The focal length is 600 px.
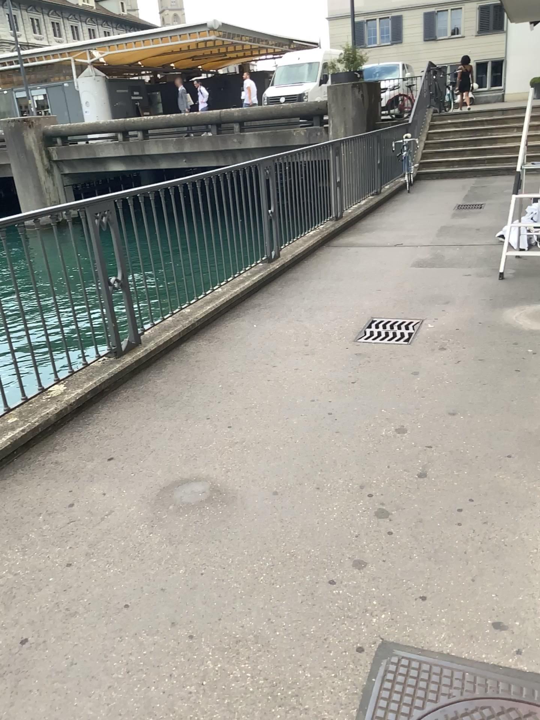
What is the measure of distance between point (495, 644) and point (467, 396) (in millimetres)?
1660

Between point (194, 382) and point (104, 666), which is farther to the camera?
point (194, 382)

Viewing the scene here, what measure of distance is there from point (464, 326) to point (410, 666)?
296 cm

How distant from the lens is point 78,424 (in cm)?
336

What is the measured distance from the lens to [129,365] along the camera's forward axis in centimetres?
409

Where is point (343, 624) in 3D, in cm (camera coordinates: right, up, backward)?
(24, -86, -189)

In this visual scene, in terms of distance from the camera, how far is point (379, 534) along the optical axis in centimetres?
228

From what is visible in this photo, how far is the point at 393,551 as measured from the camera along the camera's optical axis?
2188 mm

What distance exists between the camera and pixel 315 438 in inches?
118

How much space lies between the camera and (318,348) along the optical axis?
4.17m

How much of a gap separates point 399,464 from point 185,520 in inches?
38.9

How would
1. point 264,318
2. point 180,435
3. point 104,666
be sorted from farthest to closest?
point 264,318 → point 180,435 → point 104,666

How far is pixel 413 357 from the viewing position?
3.88 m

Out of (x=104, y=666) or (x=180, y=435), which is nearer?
(x=104, y=666)

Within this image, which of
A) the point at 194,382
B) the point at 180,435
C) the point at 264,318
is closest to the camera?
the point at 180,435

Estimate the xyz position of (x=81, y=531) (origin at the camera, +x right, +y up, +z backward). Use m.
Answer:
(-0.77, -0.73, -2.45)

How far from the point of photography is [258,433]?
310 cm

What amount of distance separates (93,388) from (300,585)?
215 centimetres

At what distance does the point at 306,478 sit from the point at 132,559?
83 centimetres

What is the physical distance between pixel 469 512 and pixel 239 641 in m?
1.04

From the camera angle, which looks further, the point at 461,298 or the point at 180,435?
the point at 461,298

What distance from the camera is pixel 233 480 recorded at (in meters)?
2.71

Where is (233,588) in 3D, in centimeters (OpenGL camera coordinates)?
(-12, -82, -209)
